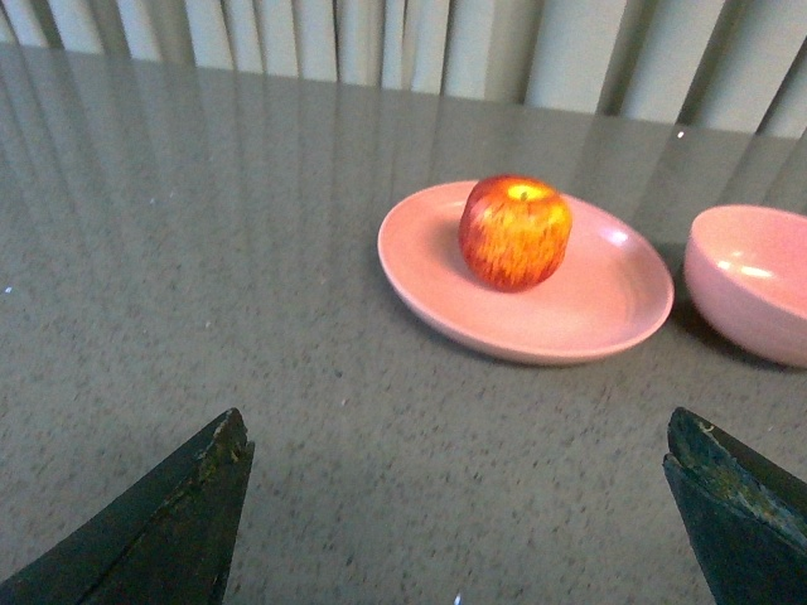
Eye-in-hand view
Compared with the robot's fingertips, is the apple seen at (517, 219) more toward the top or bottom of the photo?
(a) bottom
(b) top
(b)
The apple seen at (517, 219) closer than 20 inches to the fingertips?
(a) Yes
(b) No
(a)
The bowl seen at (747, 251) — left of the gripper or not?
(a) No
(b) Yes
(a)
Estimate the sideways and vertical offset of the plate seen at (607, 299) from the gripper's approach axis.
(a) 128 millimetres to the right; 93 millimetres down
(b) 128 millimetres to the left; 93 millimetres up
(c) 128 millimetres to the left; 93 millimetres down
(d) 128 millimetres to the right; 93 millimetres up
(a)
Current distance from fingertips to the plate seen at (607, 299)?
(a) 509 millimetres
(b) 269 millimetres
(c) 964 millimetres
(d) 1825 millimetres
(b)
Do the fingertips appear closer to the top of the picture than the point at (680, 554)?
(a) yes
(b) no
(a)
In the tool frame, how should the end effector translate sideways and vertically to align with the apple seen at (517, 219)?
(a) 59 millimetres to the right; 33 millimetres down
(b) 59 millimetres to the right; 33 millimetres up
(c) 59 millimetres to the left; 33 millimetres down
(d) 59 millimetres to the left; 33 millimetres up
(a)
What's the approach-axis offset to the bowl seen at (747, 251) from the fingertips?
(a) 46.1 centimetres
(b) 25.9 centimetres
(b)
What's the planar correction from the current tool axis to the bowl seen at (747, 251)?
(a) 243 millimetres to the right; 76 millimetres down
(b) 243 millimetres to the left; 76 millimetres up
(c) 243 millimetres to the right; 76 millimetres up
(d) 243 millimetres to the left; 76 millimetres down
(a)
